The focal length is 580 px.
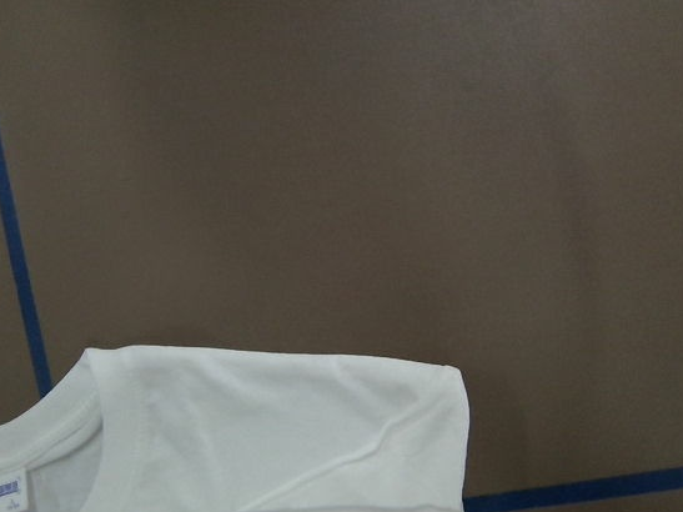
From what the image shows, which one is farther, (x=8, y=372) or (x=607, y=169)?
(x=8, y=372)

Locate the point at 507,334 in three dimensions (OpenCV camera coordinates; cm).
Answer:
(8.2, 3.8, 28.3)

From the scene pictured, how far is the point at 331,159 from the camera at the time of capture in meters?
0.30

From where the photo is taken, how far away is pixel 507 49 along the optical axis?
285mm

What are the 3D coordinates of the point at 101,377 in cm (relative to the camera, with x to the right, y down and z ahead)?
(-13.5, 6.9, 32.4)

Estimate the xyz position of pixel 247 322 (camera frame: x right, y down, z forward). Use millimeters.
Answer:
(-50, 36, 310)

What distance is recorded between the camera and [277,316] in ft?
1.01

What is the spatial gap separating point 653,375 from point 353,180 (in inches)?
6.77

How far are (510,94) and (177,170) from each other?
17.9 cm

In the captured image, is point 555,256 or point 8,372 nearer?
point 555,256

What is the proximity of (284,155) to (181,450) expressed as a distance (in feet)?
0.56

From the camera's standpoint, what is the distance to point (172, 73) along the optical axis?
32.1 cm

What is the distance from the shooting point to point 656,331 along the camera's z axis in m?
0.27

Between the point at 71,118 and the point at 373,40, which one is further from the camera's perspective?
the point at 71,118

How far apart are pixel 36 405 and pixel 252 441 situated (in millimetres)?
133

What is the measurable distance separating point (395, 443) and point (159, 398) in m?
0.13

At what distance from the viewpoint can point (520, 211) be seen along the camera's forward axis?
283 mm

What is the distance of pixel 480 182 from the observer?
0.940ft

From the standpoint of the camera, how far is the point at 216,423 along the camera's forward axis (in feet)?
1.02

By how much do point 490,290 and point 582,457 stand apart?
0.299 ft

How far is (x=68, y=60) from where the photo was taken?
1.096 ft
